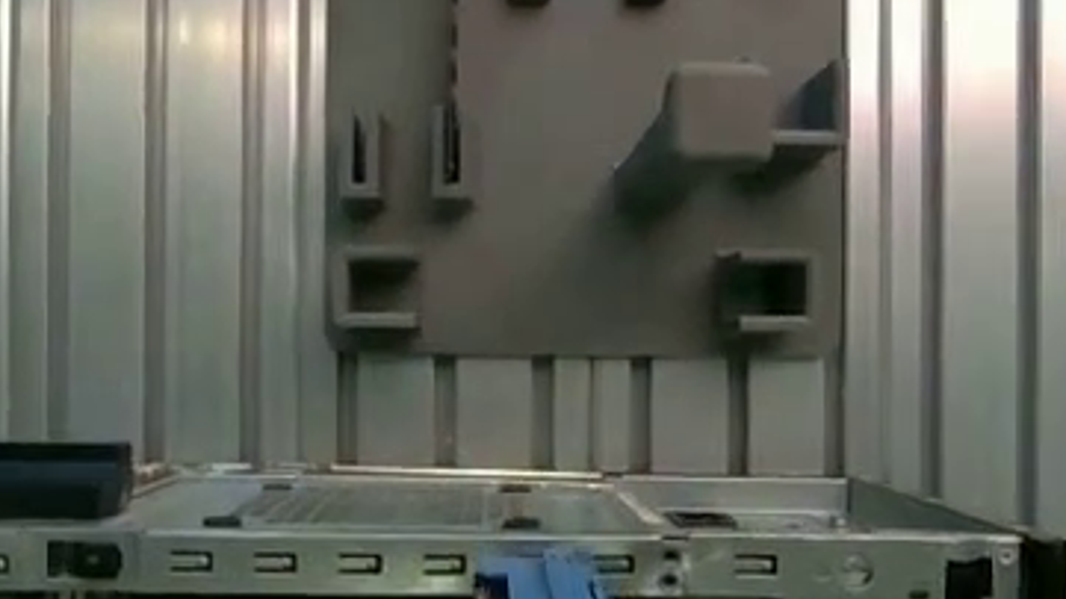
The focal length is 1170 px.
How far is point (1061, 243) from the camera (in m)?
0.48
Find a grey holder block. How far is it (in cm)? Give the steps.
Location: (597, 63)
Edges: (329, 85), (843, 85)
Size in the image = 843 - 329 = 514 px
True size ≈ 19.9 cm
Depth = focal length * true size / size in the image = 1170 * 19.9 / 514 = 45.3 cm
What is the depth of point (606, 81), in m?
0.47
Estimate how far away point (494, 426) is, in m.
0.47
